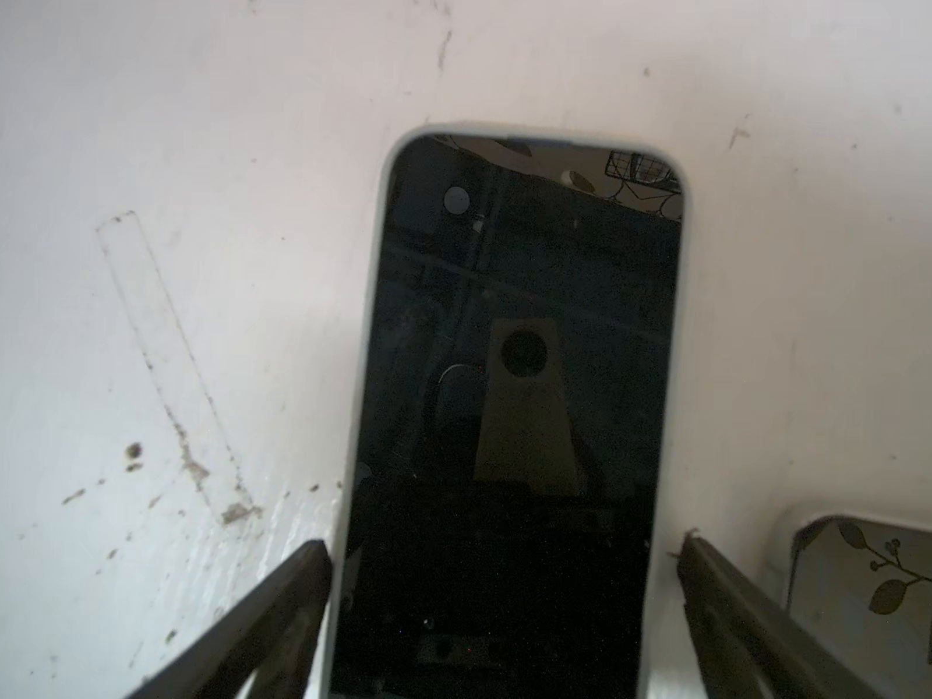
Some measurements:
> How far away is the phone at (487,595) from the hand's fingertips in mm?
7 millimeters away.
